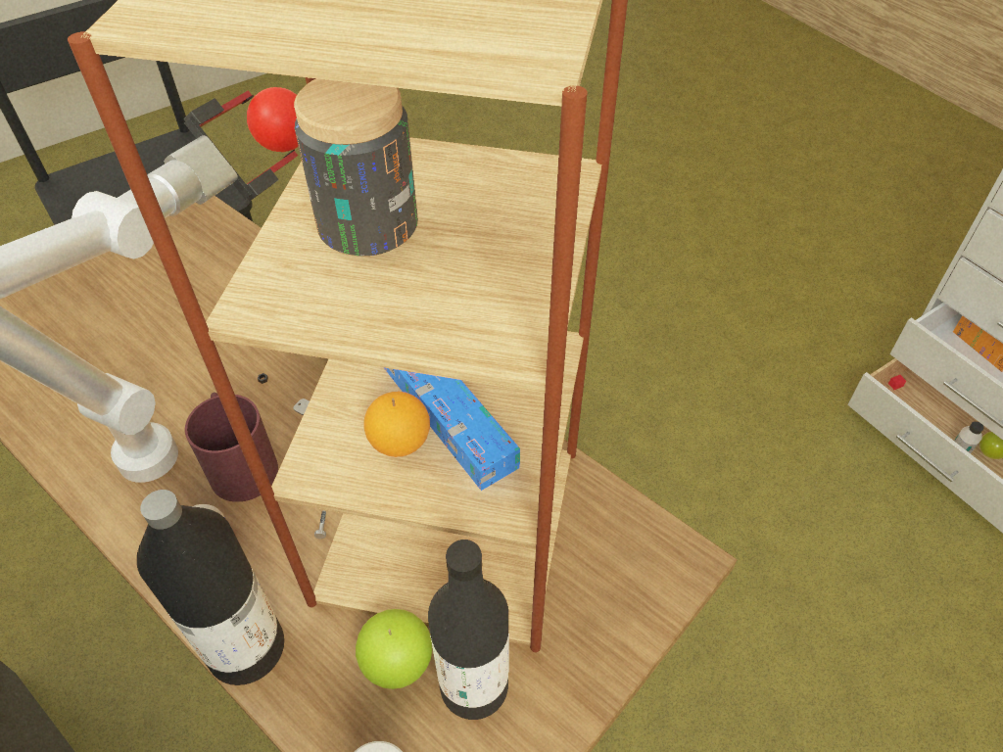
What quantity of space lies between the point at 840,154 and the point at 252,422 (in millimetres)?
2580

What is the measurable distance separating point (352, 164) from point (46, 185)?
189.5cm

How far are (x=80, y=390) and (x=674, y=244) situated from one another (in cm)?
206.6

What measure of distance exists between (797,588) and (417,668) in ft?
4.269

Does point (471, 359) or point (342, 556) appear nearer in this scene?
point (471, 359)

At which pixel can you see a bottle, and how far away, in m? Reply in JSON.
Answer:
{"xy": [470, 635], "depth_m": 0.751}

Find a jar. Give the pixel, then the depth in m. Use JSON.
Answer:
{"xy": [357, 164], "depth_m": 0.605}

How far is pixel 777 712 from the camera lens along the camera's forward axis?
1.746m

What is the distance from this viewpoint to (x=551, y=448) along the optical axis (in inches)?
25.20

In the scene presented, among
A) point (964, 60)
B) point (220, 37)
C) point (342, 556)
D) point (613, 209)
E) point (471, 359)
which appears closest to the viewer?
point (220, 37)

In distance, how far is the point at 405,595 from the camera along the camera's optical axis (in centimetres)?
98.6

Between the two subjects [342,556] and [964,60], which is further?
[964,60]

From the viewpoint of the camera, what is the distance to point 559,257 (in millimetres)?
490

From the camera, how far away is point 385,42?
44.5 cm

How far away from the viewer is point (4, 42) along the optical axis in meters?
1.909

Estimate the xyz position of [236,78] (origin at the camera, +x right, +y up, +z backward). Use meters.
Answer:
(-1.036, 1.162, -3.277)

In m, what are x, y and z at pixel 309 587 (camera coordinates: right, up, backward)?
(-0.219, -0.241, -0.952)

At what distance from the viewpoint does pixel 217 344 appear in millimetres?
1252

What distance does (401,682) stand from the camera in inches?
34.84
